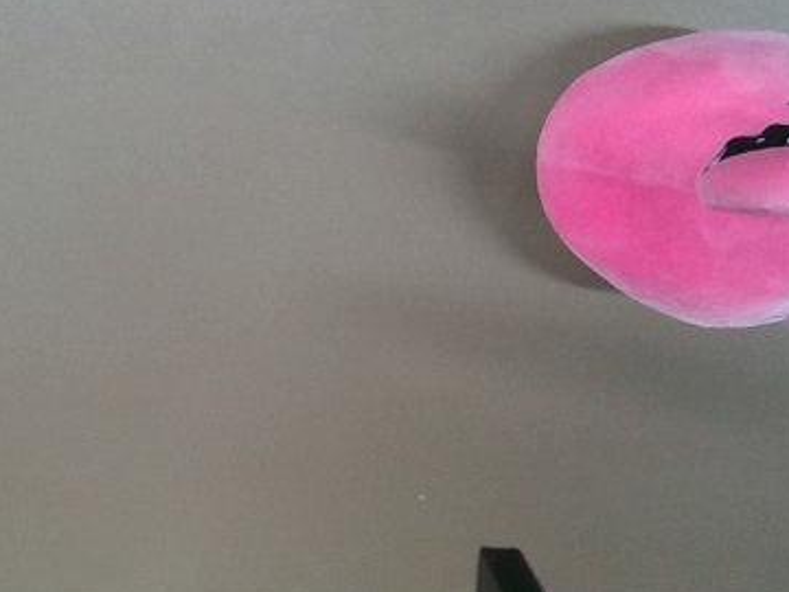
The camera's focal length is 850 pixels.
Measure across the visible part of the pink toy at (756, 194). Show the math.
True size ≈ 14.3 cm
Opposite edges: (756, 31), (756, 323)
Apparent size = 323 − 31 = 292 px
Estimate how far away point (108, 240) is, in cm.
56.8
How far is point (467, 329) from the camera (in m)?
0.556
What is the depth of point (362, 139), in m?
0.528
